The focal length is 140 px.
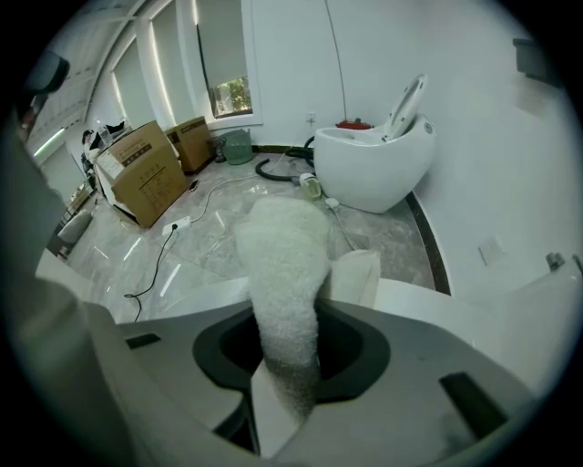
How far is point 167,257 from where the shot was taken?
66.6 cm

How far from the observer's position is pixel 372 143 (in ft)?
2.48

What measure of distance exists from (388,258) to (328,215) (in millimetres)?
431

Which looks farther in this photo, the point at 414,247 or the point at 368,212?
the point at 368,212

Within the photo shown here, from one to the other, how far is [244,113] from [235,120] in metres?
0.31

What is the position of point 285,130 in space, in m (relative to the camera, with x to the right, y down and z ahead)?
(-0.050, -1.090, 1.384)

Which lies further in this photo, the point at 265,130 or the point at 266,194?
the point at 265,130

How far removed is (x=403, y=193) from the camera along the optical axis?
2.130 ft

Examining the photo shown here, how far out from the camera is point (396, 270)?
0.59m

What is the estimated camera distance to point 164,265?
0.63m

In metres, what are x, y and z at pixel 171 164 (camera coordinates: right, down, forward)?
(-1.026, -0.535, 0.910)

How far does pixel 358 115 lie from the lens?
1042 millimetres

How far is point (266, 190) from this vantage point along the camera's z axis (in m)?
1.06

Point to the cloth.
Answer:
(281, 255)

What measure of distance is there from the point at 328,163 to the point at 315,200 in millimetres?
282

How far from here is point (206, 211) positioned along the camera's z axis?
926 millimetres

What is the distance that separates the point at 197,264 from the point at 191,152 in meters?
1.31

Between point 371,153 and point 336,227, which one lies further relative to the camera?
point 336,227
